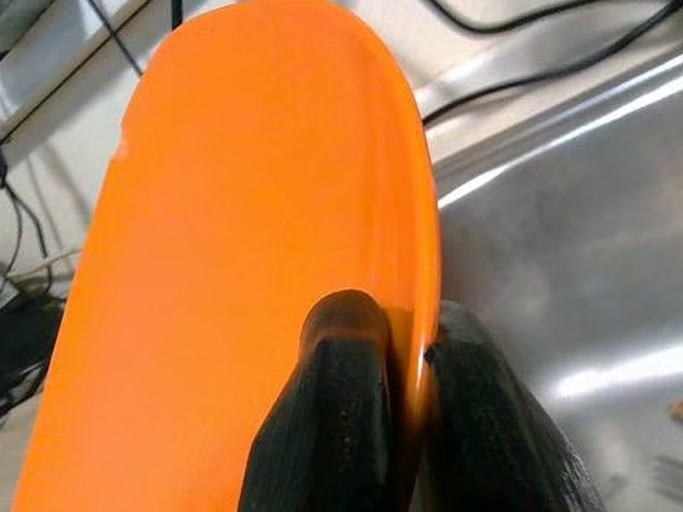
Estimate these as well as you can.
Roughly how far is point (657, 464) from point (376, 424) in the actual scene in inches? Round it. Just the number. -> 12
What depth would a depth sensor at the camera report for point (427, 96) in inches? Round it. Just the number. -> 16
point (258, 159) vs point (657, 464), which is further away -> point (657, 464)
Check whether the distance from the camera to point (416, 366) exceeds 7 in. True or false? -> false
Estimate depth: point (540, 240). In inches, please. Round it. Just the number. -> 13
What's the distance to point (409, 122) from the camera position in inches? Round it. Just the number. -> 4
For this image, is point (376, 424) less than 2 in away from the camera? True or false? -> false
